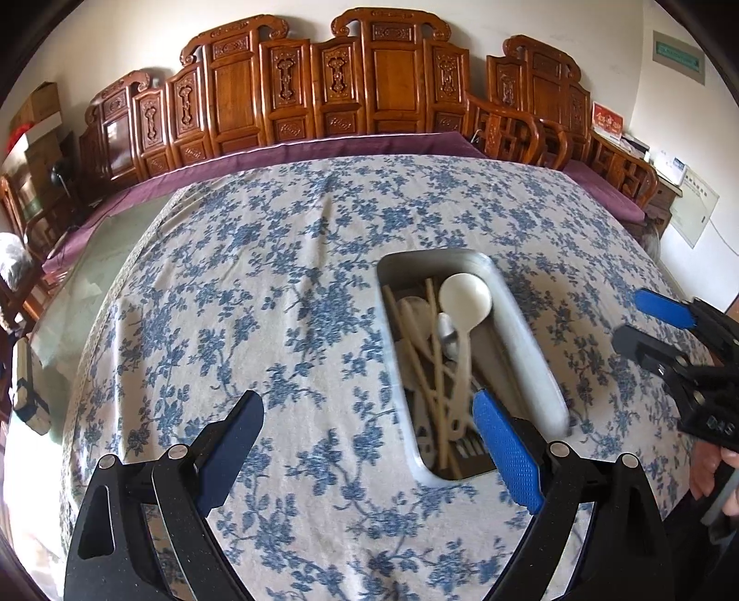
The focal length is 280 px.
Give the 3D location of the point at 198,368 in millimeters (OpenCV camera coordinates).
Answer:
(-176, 55, 251)

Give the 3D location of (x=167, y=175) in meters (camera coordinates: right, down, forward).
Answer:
(-0.913, -0.631, 0.933)

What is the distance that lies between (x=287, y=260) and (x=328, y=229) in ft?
0.265

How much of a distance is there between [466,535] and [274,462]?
164 mm

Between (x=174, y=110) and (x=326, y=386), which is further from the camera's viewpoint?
(x=174, y=110)

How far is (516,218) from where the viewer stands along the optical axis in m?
0.423

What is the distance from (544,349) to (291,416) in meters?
0.263

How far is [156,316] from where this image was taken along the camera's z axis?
0.964 feet

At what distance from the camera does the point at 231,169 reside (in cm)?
85.8

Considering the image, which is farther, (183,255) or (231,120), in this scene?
(231,120)

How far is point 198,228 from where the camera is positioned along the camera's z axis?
413 mm

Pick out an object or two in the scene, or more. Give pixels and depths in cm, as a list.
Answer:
- metal spoon [446, 334]: 24.4 cm
- white ladle-like spoon [464, 296]: 27.9 cm
- cloth-covered table [276, 277]: 32.6 cm
- grey metal tray [530, 342]: 21.0 cm

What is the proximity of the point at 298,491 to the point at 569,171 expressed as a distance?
1364 millimetres

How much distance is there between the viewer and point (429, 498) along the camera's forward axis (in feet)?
0.596

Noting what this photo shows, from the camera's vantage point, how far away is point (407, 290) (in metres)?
0.304

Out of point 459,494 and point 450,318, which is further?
point 450,318

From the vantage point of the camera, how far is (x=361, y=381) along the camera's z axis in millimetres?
247

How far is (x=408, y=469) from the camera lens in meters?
0.198
